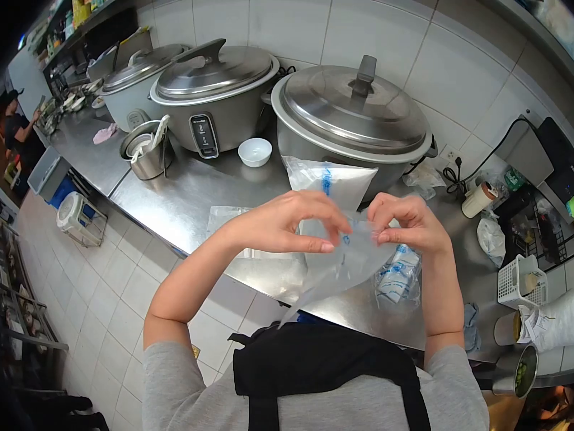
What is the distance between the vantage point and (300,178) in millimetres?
330

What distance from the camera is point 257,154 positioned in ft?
2.25

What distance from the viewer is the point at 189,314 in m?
0.28

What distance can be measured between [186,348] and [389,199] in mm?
332

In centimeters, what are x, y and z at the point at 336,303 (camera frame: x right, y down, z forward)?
(12.0, 21.8, 50.5)

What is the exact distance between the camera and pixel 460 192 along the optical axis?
666mm

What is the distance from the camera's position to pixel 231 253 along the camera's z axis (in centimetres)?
25.4

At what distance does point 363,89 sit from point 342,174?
0.31 metres

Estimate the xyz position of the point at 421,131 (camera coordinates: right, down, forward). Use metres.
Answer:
(0.321, -0.209, 0.438)

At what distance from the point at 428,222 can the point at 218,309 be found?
1.30 meters

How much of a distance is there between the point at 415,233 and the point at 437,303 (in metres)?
0.15

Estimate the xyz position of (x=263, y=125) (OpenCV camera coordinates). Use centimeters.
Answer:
(-8.2, -29.6, 68.8)

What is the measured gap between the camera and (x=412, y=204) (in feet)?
0.76

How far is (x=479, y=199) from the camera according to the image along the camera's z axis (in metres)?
0.56

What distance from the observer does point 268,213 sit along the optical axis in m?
0.23

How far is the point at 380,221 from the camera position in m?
0.24

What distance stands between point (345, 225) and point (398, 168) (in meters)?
0.39
